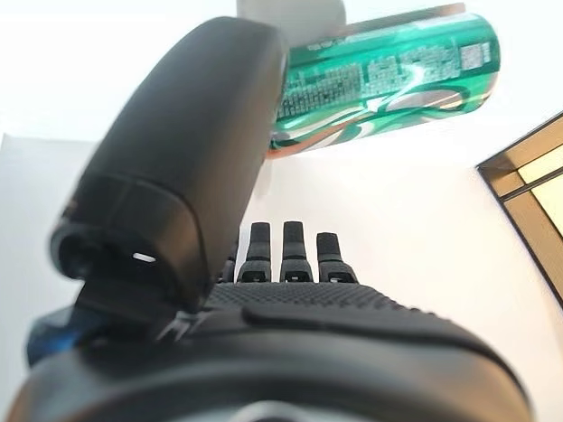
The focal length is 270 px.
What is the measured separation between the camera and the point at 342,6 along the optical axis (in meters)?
0.166

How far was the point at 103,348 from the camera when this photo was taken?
50mm

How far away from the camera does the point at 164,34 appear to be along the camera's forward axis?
150 millimetres

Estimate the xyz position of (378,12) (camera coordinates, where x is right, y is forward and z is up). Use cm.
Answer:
(6.0, 17.5, 12.4)

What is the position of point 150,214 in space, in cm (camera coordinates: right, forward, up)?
(-2.3, 4.6, -0.1)

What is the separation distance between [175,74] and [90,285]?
49 millimetres

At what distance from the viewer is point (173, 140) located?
53 millimetres

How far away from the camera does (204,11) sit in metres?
0.145

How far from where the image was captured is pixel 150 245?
1.74 inches

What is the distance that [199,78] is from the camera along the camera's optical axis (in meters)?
0.062

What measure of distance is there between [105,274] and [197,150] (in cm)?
3.0

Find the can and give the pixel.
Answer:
(389, 69)

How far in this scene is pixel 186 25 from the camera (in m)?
0.149

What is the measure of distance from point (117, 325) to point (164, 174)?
0.099 feet

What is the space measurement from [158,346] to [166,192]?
0.100 ft
